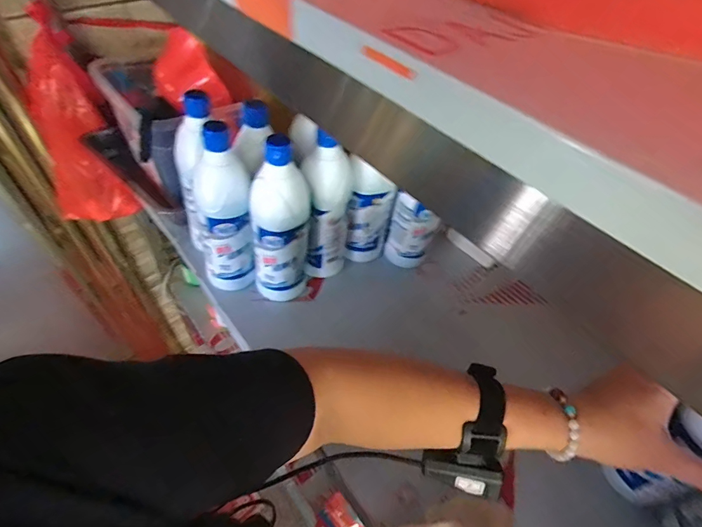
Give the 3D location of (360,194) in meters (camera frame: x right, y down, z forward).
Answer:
(0.012, -0.090, 0.516)

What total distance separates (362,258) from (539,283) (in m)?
0.267

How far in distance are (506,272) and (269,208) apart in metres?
0.375

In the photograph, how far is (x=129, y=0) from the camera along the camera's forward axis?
696 millimetres

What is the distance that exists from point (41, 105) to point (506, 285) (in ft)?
2.716

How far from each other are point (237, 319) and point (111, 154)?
1.517ft

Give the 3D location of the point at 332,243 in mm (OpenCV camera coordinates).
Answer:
(-25, -27, 541)

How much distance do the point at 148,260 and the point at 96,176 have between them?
0.357 m

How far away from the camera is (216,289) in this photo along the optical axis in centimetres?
54.8

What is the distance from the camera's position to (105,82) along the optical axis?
664 millimetres

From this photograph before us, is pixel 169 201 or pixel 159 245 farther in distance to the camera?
pixel 159 245

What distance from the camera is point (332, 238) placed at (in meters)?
0.535

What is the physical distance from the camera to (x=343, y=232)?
0.547 metres

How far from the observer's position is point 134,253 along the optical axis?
41.54 inches

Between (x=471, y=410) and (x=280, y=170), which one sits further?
(x=280, y=170)

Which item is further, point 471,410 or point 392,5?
point 471,410

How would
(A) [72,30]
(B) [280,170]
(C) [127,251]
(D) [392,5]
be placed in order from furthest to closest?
(C) [127,251], (A) [72,30], (B) [280,170], (D) [392,5]

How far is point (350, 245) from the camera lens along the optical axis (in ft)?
1.900

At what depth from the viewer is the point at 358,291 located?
613 mm

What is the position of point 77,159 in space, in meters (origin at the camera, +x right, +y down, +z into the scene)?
(-0.518, -0.196, 0.749)

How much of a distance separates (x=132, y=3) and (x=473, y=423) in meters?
0.860

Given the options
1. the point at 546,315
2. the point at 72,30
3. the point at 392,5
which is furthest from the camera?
the point at 72,30

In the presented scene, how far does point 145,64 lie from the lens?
2.383 ft
